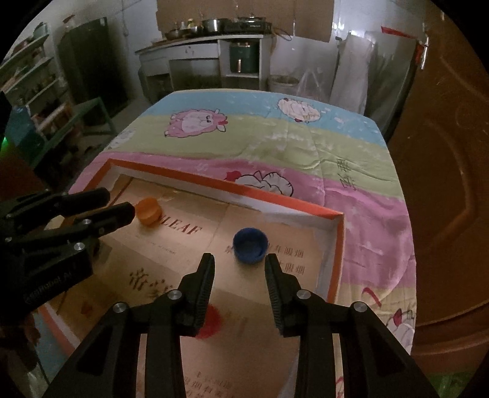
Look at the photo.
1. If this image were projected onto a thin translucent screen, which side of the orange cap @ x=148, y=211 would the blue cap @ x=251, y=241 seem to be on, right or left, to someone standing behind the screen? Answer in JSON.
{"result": "left"}
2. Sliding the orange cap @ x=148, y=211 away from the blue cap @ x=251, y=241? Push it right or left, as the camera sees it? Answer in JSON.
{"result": "left"}
